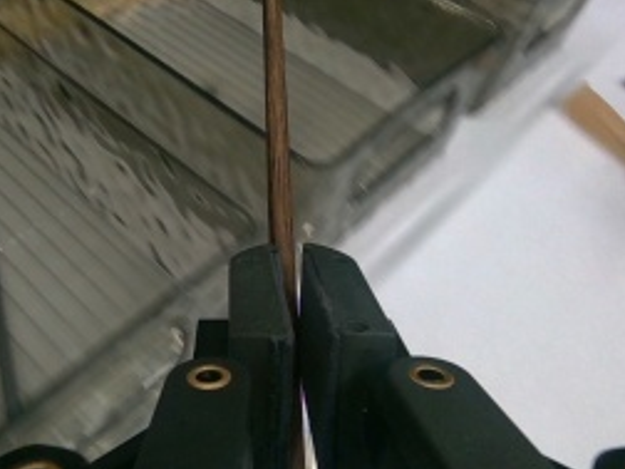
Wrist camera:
Does pixel (341, 155) lie beyond 9 cm of the camera? Reply YES or NO. YES
Less than 10 cm between the lens and pixel (244, 172)? Reply YES or NO. NO
Based on this photo, what's the distance between pixel (341, 155) and pixel (85, 323) (cm)? A rough figure will do. 13 cm
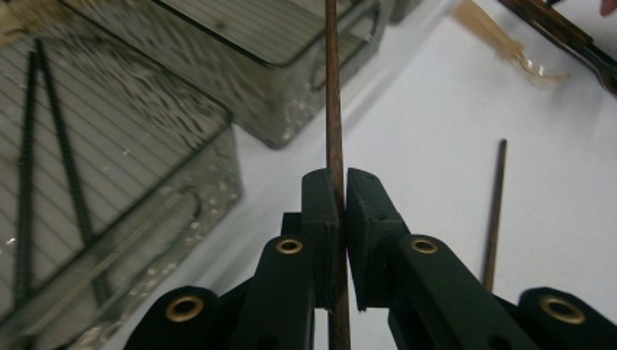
Does the brown chopstick at pixel (333, 110) lie beyond 5 cm of the camera? Reply YES or NO. YES
Less than 42 cm between the lens and pixel (89, 13)? Reply YES or NO. YES
Based on this photo, what's the distance between the bins at pixel (146, 168) and pixel (300, 28) (cm)? A rough figure will do. 19 cm
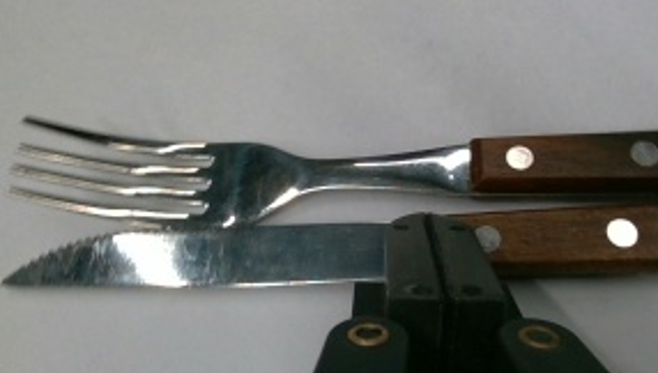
Does the knife at pixel (233, 256) lie beyond 15 cm of the camera? Reply YES or NO. NO
Less than 10 cm between the lens and pixel (286, 5)? Reply YES or NO. NO
Based on this photo, what's the distance between the fork at pixel (268, 176) and the knife at pixel (233, 256) (cm)? A rough figure will do. 2 cm
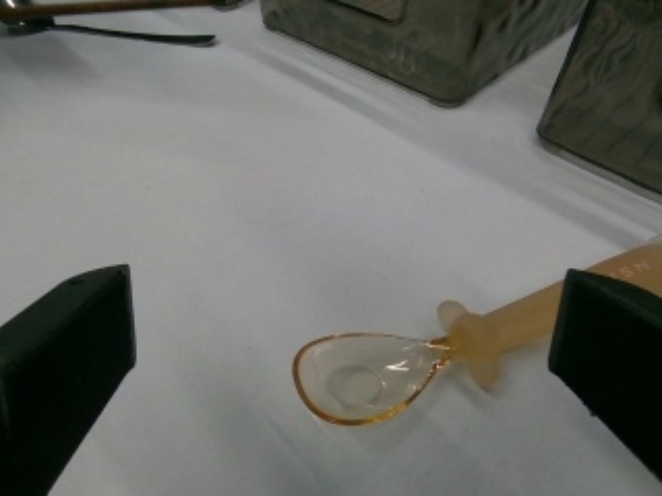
Does pixel (174, 319) lie beyond 30 cm of the camera? Reply YES or NO. NO
Less than 5 cm between the lens and pixel (572, 377)? Reply YES or NO. NO
Based on this photo, what's the distance between pixel (71, 131) and pixel (371, 131) (cm)? A rough figure will do. 15 cm
